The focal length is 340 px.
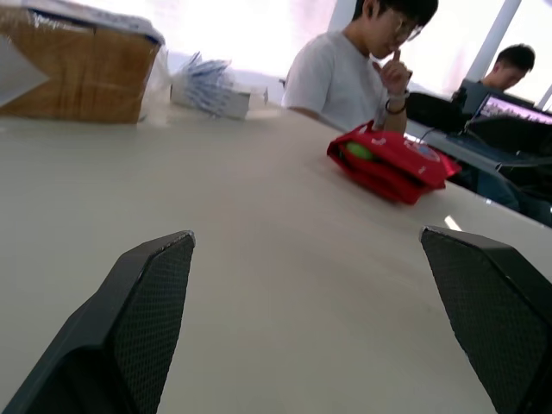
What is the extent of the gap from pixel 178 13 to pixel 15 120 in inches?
26.99

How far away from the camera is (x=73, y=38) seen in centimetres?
37.7

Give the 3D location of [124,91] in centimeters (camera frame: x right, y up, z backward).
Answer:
(-19.9, 15.2, -43.9)

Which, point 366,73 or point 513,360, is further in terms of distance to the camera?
point 366,73

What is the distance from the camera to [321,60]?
0.946 m

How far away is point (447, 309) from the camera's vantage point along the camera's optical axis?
0.297ft

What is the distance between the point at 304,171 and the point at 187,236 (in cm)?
39.4

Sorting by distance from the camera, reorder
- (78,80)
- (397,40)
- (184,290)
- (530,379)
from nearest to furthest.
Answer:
(530,379), (184,290), (78,80), (397,40)

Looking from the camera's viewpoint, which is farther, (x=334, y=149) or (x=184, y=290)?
(x=334, y=149)

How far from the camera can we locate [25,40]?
0.352 meters

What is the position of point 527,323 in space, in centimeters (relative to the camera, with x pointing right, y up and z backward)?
(4.6, -2.1, -6.2)

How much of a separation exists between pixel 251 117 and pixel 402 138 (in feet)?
0.909

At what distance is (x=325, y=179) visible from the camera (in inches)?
18.82

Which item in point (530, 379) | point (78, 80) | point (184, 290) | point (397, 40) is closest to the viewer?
point (530, 379)

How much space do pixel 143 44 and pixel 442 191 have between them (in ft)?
1.676

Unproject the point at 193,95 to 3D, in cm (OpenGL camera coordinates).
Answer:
(-13.9, 18.8, -56.4)

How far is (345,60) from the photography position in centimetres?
98.1

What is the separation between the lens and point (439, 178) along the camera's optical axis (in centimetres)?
46.6

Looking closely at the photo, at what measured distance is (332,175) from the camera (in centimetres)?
49.9

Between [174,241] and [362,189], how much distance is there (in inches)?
16.70

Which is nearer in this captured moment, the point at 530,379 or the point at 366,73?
the point at 530,379

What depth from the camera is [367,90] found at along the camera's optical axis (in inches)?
41.97
